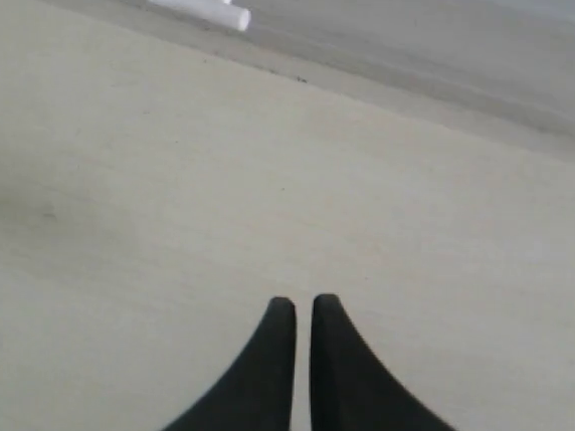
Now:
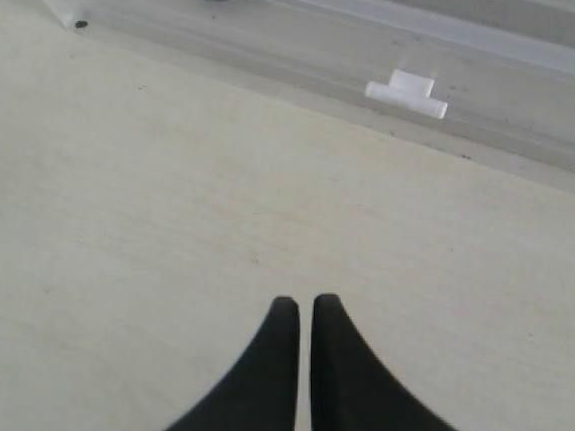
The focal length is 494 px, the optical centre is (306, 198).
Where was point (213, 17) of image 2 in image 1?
out of view
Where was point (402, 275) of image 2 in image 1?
[226, 223]
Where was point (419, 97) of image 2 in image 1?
[215, 4]
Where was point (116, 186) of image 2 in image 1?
out of view
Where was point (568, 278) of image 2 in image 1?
[409, 217]
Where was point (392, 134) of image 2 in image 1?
[218, 54]
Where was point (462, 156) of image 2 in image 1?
[299, 79]
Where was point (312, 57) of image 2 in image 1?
out of view
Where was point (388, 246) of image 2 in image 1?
[211, 190]
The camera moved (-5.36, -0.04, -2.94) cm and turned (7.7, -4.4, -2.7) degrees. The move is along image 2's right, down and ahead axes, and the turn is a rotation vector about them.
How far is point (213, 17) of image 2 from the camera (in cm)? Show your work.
Same point in image 1: out of view, so can't triangulate
Depth ~ 22.6 cm
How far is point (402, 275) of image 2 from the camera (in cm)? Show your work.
Same point in image 1: (226, 223)
Lens distortion: small
With the camera's turn undone = (226, 223) rotated by (-7.7, 4.4, 2.7) degrees = (261, 287)
Shift in x = 261 - 402 = -141 px
Pixels from centre = 261 - 306 = -45 px
Depth = (focal length * move right - pixels from centre * move ahead) / shift = (494 * (-5.36) - (-45) * (-2.94)) / (-141) = (-2647.84 - 132.3) / (-141) = -2780.14 / (-141) = 19.7 cm
